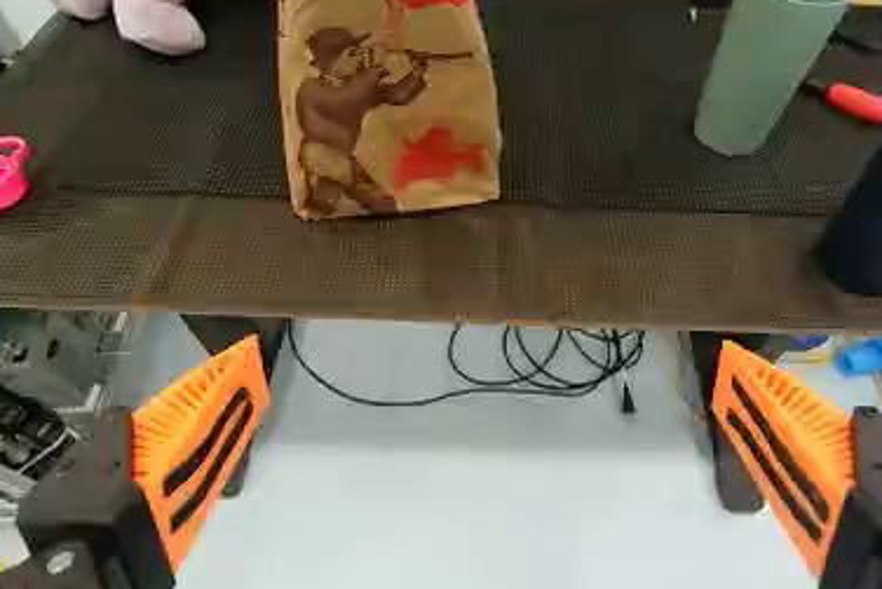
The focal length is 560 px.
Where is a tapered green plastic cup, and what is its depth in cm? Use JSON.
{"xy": [768, 52], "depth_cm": 47.6}
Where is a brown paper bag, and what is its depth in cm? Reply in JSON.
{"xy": [383, 59], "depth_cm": 37.0}
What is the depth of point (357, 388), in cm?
108.0
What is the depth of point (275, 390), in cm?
107.3
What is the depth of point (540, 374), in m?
1.112
